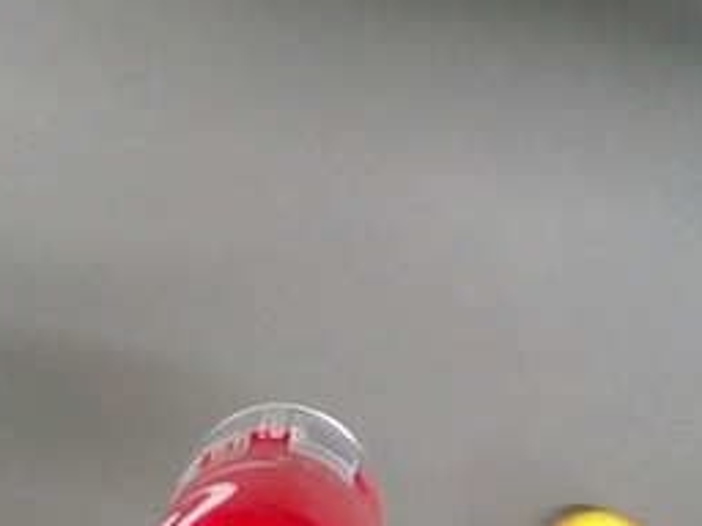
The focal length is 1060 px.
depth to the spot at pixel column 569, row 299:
53.9 cm
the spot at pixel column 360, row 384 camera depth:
54.6 cm
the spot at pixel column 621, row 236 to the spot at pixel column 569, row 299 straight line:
4.0 cm
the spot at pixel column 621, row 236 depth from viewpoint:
53.5 cm
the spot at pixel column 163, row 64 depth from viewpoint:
52.5 cm
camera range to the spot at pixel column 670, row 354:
54.3 cm
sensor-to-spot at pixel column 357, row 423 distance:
54.9 cm
